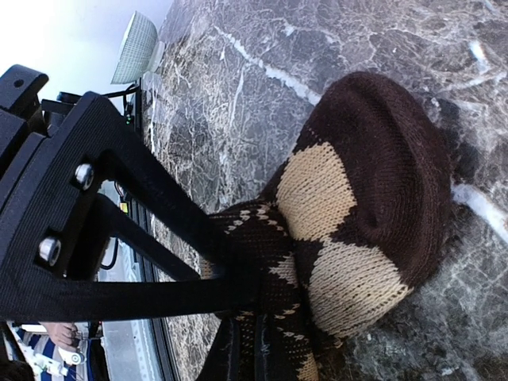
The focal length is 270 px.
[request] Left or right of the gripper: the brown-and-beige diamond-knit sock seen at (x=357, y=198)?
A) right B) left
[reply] A)
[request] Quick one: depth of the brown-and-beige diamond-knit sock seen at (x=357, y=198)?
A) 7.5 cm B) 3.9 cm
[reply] A)
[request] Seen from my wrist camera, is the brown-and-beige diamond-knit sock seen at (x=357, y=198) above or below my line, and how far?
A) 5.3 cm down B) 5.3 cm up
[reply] B)
